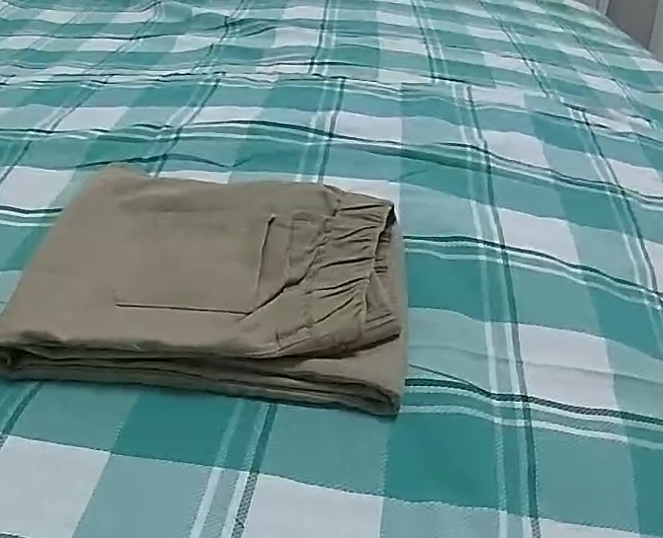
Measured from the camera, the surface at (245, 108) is 71.9 centimeters away.
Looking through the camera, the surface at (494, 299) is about 48.3 centimeters away.
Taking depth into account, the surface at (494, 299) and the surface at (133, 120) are 46.7 centimeters apart.
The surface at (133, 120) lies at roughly 69.5 centimeters from the camera.
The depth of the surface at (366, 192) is 58.4 centimeters.
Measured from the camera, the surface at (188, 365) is 39.0 centimeters away.
